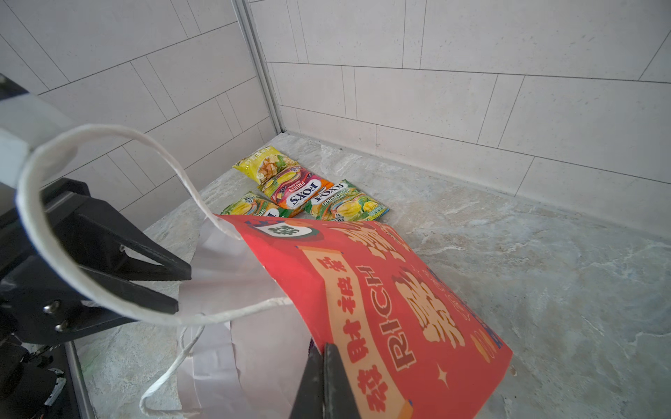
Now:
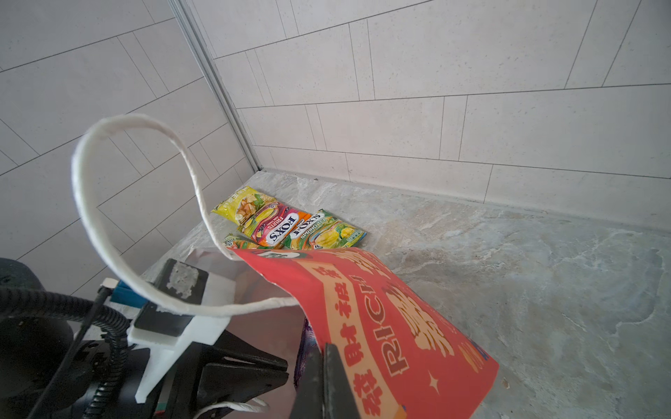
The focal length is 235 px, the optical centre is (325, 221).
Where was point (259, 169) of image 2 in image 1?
[282, 131]
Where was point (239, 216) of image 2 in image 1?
[260, 175]
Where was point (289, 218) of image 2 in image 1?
[311, 184]
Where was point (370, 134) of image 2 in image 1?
[406, 108]
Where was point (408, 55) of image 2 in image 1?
[468, 21]
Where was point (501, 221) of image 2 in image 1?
[531, 217]
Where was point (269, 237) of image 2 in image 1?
[290, 200]
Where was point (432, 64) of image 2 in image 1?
[493, 34]
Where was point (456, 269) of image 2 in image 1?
[478, 258]
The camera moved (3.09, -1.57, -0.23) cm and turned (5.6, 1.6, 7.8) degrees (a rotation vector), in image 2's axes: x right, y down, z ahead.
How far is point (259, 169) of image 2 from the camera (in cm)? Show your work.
In image 1: (282, 131)
Lens distortion: small
Corrected for the turn = (282, 131) rotated by (-5.6, -1.6, -7.8) degrees = (267, 163)
Disparity in x = 267 - 259 = 8 px, too small to triangulate
Depth: about 91.7 cm
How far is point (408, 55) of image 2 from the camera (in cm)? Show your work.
In image 1: (468, 21)
Lens distortion: small, but non-square pixels can throw off triangulation
Depth: about 42.0 cm
